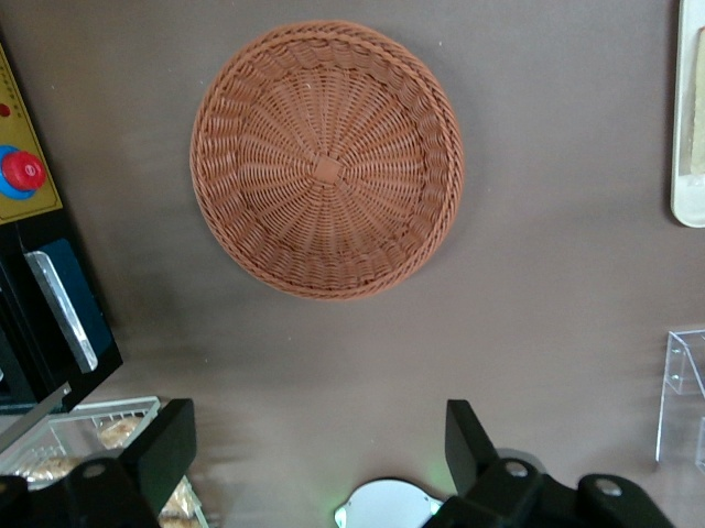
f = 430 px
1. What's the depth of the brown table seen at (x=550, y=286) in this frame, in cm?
53.8 cm
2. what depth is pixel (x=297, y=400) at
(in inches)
25.3 in
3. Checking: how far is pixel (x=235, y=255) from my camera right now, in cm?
50.0 cm
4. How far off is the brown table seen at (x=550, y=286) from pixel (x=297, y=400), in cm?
39.0 cm
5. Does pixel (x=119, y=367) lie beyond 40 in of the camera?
no
